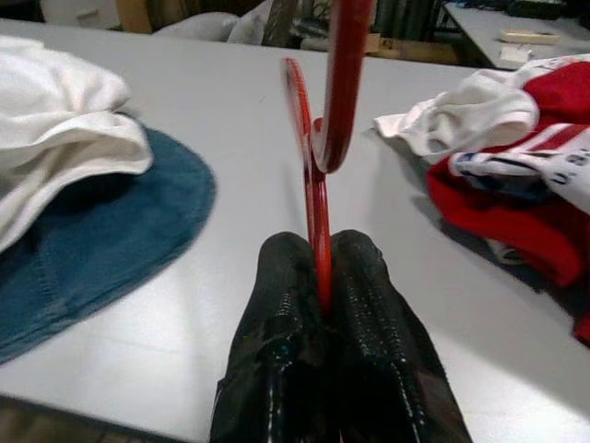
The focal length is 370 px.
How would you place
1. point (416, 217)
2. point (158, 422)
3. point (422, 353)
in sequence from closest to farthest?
1. point (422, 353)
2. point (158, 422)
3. point (416, 217)

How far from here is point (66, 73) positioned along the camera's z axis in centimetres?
35.6

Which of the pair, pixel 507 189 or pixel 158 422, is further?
pixel 507 189

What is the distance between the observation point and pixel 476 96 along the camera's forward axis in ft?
1.00

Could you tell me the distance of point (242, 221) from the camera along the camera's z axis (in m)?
0.31

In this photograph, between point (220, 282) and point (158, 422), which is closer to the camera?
point (158, 422)

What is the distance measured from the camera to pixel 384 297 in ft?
0.22

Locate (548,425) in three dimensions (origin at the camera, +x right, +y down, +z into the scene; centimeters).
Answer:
(13.0, 10.9, 19.0)

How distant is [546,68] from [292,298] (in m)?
0.46

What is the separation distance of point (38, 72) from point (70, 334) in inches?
9.85

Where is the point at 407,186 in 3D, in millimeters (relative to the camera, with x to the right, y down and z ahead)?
(106, -30, 358)

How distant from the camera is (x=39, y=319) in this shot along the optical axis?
0.724 ft

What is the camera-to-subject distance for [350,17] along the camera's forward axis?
0.158 feet

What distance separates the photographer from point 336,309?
0.07 m

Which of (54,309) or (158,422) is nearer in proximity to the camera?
(158,422)

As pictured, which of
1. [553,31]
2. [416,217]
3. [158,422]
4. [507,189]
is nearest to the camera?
[158,422]

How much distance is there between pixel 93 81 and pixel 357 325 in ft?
1.38

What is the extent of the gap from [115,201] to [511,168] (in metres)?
0.31

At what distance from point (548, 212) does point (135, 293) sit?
28.0 centimetres

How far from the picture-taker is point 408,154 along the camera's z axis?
0.41 m

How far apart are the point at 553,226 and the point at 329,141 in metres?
0.23

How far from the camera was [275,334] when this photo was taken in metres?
0.06

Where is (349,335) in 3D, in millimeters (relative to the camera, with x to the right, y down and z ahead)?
(8, 20, 62)
